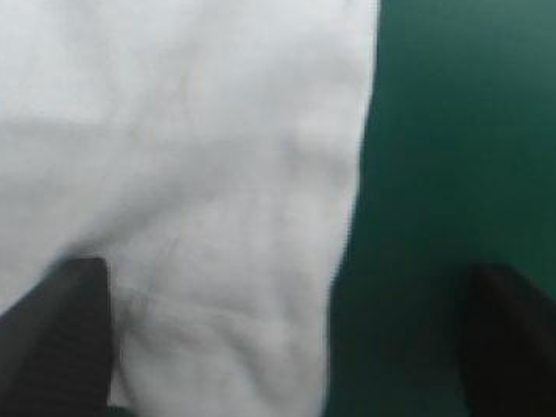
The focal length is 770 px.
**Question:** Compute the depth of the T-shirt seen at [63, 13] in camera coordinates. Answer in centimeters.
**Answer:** That's 9.9 cm.

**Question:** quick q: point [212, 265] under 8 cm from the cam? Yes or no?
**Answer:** no

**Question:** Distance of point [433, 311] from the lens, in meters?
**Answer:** It's about 0.122 m away.

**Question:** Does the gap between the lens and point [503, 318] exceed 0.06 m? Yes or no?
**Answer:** yes

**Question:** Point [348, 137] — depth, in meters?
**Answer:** About 0.105 m.

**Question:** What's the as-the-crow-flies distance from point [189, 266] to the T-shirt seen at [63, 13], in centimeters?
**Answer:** I get 4.1 cm.

